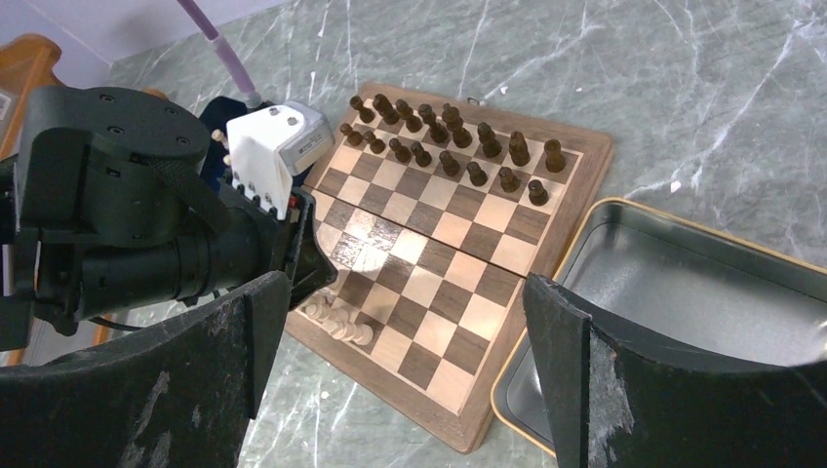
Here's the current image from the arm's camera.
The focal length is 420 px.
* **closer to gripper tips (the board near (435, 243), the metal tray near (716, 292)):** The board
